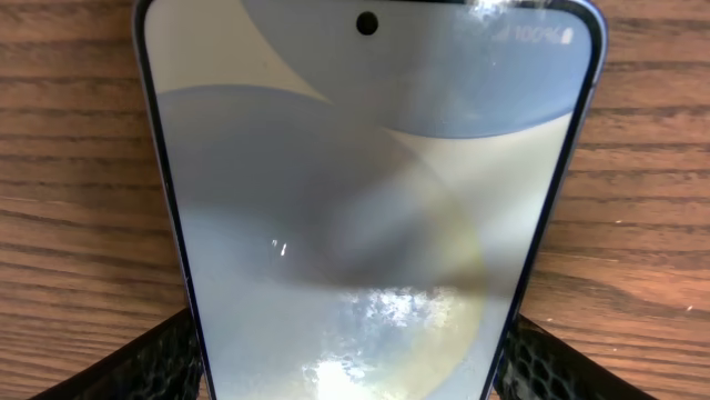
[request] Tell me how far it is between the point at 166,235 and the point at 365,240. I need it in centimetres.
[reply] Around 4.8 cm, point to point.
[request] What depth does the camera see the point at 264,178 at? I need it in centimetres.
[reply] 6.7 cm.
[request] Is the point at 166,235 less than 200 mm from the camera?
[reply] Yes
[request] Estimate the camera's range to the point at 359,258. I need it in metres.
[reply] Roughly 0.074 m from the viewpoint.
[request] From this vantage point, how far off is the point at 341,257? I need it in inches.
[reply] 2.9 in or so.
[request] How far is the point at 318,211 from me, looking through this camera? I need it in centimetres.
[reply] Maybe 7.0 cm.
